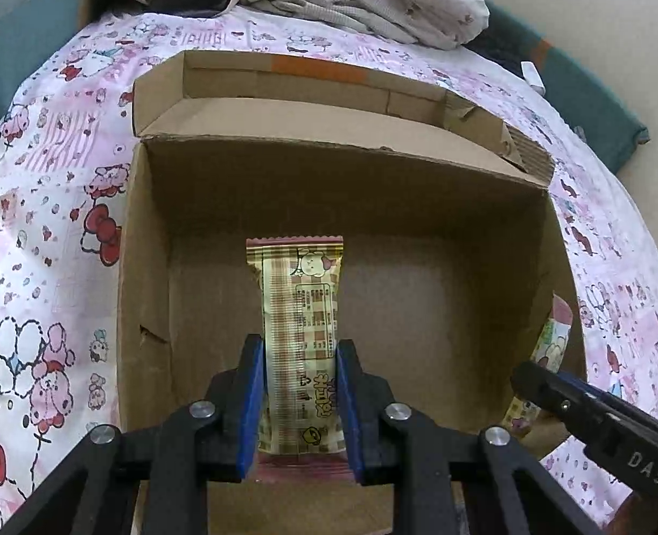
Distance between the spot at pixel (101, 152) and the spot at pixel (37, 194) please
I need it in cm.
8.8 cm
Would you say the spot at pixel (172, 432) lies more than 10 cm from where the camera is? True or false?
false
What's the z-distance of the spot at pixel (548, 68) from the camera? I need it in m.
0.835 m
